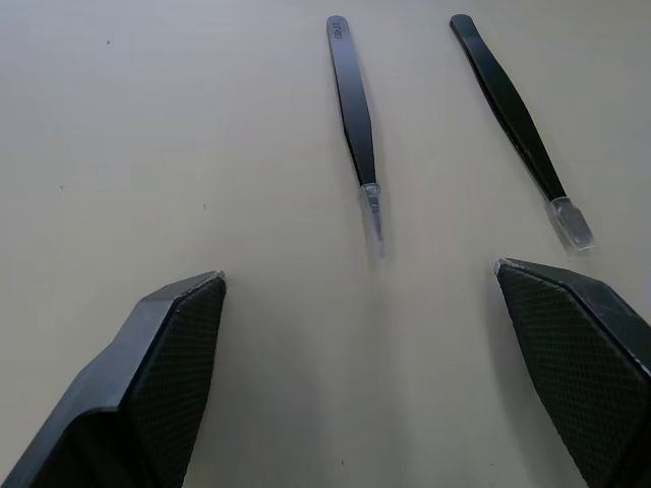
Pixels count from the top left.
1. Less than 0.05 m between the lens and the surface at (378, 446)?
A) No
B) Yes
A)
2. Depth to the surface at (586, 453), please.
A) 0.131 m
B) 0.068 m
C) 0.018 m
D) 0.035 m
B)
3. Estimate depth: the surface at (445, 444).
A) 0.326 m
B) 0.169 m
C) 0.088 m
C)
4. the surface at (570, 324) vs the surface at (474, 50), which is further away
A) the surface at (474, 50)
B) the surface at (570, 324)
A)
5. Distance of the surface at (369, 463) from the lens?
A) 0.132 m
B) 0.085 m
B)
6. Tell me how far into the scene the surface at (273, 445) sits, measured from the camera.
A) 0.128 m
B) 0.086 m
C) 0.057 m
B)
